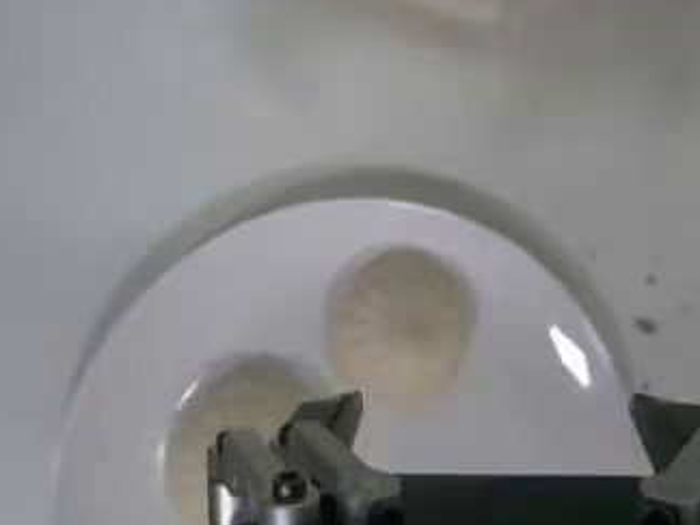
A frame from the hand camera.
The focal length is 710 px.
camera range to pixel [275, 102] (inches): 16.2
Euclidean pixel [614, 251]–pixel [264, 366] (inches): 8.5
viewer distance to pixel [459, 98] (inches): 16.4
